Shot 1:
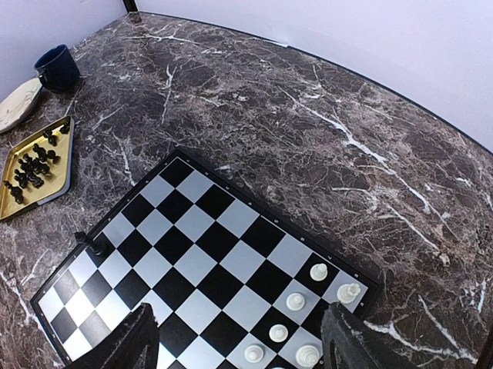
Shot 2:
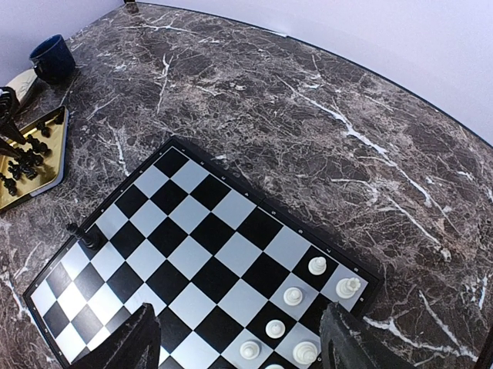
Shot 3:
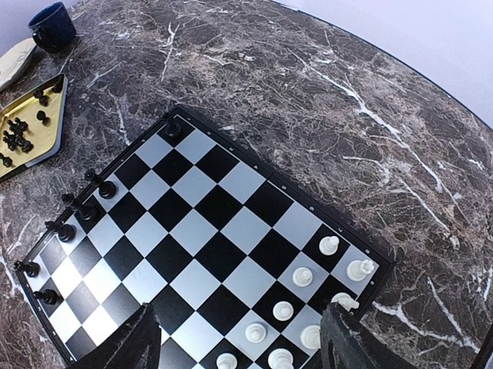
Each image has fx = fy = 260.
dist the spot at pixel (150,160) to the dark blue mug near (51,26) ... 42 cm
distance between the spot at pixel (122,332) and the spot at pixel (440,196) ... 31 cm
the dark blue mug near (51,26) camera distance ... 37 cm
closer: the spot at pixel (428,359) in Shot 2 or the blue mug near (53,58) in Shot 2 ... The spot at pixel (428,359) in Shot 2
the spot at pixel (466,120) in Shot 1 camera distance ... 31 cm
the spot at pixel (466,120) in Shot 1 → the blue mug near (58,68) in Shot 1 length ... 78 cm
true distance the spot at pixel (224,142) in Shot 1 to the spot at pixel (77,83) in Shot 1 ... 42 cm
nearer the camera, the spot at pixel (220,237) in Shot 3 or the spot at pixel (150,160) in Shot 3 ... The spot at pixel (220,237) in Shot 3
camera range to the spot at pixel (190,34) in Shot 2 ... 48 cm
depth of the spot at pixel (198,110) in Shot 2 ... 35 cm
